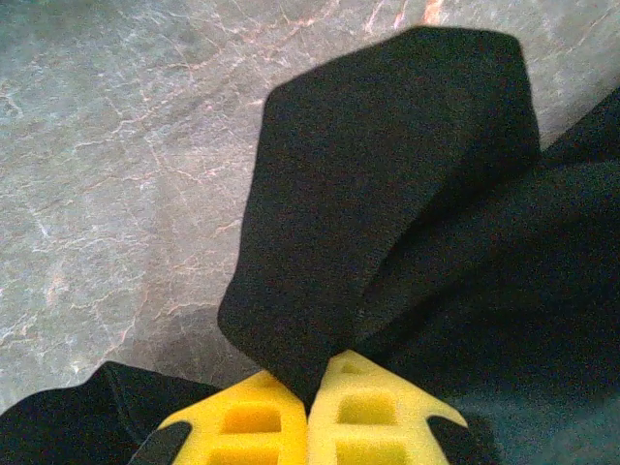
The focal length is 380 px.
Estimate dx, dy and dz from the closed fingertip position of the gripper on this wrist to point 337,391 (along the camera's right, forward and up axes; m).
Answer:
(0.005, -0.021, 0.004)

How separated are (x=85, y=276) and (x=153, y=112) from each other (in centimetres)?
9.4

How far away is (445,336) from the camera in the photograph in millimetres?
172

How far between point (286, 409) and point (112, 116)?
0.613 feet

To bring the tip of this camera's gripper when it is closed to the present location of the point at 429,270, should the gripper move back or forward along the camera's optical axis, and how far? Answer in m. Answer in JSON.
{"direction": "forward", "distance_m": 0.055}

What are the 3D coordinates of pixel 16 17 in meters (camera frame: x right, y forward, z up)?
(-0.153, 0.201, 0.115)

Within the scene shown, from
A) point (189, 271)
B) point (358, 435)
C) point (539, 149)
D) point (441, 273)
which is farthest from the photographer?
point (189, 271)

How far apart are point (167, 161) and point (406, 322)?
14.2 centimetres

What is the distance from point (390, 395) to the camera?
71 mm

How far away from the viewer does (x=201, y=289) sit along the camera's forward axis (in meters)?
0.20

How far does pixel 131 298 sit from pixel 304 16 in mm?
169

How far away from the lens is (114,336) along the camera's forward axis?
0.20 m

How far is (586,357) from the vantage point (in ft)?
0.55

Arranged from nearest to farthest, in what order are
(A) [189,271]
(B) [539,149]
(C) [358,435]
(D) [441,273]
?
(C) [358,435]
(D) [441,273]
(B) [539,149]
(A) [189,271]

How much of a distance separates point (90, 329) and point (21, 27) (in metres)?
0.17

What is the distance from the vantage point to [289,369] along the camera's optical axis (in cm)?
8.1

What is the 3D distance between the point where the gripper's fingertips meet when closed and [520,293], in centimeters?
12.0

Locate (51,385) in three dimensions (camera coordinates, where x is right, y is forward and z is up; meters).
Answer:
(-0.138, 0.205, -0.082)

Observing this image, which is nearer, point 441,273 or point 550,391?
point 441,273

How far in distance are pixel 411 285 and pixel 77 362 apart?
17.9 cm

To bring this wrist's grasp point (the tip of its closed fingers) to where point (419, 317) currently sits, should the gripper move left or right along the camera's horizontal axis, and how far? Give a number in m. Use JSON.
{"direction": "right", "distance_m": 0.051}

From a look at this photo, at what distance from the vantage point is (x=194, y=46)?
0.635 feet

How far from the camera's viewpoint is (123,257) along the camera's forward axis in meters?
0.20

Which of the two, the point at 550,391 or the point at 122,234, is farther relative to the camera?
the point at 122,234

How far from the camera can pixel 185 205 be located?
0.643 feet

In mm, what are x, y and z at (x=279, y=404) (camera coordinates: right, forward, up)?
(-5, 70, -32)

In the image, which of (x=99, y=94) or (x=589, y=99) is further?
(x=99, y=94)
